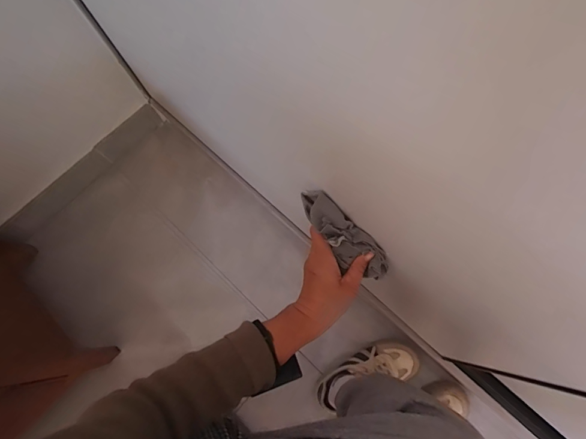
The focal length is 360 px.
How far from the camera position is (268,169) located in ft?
2.95

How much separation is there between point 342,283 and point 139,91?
761mm

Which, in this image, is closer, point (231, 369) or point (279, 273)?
point (231, 369)

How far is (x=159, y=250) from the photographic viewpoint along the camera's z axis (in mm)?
949

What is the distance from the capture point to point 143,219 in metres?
0.96

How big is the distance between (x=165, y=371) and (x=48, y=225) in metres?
0.80

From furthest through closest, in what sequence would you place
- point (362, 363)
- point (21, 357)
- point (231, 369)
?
point (21, 357) > point (362, 363) > point (231, 369)

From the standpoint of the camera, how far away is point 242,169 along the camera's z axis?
0.90 meters

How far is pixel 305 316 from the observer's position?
0.44 m

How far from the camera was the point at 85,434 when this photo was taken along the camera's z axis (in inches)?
10.96

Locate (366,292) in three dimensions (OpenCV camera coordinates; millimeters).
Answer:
(172, 169, 833)

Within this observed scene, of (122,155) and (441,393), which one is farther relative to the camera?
(122,155)

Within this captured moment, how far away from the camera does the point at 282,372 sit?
17.93 inches

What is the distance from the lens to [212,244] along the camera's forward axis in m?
0.95

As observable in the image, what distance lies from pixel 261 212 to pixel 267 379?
56.2 centimetres

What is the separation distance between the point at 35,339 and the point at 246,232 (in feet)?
1.84

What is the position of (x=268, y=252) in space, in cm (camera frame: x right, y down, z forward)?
(-6.3, 8.3, 91.9)

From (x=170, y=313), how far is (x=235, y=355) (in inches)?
22.12

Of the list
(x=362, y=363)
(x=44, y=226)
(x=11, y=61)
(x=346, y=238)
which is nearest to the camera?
(x=346, y=238)

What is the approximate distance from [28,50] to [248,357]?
646mm

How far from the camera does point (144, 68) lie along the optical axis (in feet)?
2.88

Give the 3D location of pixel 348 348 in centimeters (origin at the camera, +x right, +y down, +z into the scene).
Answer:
(12.9, 29.8, 83.1)

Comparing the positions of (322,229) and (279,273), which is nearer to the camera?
(322,229)
